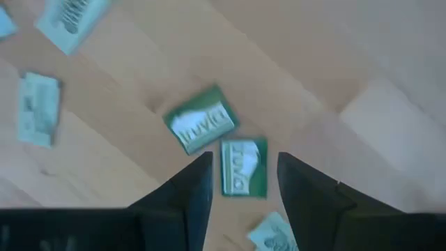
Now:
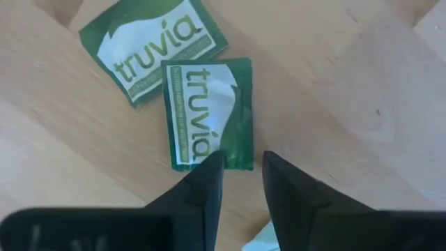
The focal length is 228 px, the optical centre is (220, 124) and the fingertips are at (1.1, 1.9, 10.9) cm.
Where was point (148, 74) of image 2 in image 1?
[197, 138]
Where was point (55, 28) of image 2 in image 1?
[149, 113]
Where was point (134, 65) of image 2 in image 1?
[190, 133]
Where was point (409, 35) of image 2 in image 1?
[336, 120]
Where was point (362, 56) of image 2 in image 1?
[312, 130]
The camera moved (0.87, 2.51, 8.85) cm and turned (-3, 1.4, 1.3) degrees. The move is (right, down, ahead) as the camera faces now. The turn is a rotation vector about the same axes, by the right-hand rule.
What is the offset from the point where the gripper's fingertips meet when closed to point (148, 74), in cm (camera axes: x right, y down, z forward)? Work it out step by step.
In image 1: (197, 138)
Lens distortion: small
Without the rotation = (197, 138) rotated by (3, -1.4, -1.3) degrees = (192, 127)
Shift in y = 127 − 74 = 53 px
Pixels from centre = 127 − 124 = 3 px
Depth = (focal length × move down − pixels from centre × move ahead) / shift = (228 × 2.51 − 3 × 8.85) / 53 = (572.28 − 26.55) / 53 = 545.73 / 53 = 10.3 cm
Right of the camera = (x − centre x) × depth / focal length = (148 − 220) × 10.3 / 228 = -3.3 cm
Down from the camera = (y − centre y) × depth / focal length = (74 − 124) × 10.3 / 228 = -2.3 cm
Offset = (right, down, depth) − fingertips = (-3.3, -2.3, 10.3) − (1.1, 1.9, 10.9) = (-4.4, -4.2, -0.6) cm
Between the fingers? no
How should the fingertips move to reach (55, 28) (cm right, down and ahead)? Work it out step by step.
In image 1: (149, 113)
Lens distortion: small
Without the rotation = (149, 113) rotated by (3, -1.4, -1.3) degrees = (142, 103)
Shift in x = 142 − 55 = 87 px
Pixels from centre = 142 − 220 = -78 px
Depth = (focal length × move right − pixels from centre × move ahead) / shift = (228 × 0.87 − (-78) × 8.85) / 87 = (198.36 − (-690.3)) / 87 = 888.66 / 87 = 10.2 cm
Right of the camera ≈ -7.5 cm
Down from the camera ≈ -4.4 cm
Offset = (right, down, depth) − fingertips = (-7.5, -4.4, 10.2) − (1.1, 1.9, 10.9) = (-8.6, -6.3, -0.7) cm
Between the fingers? no
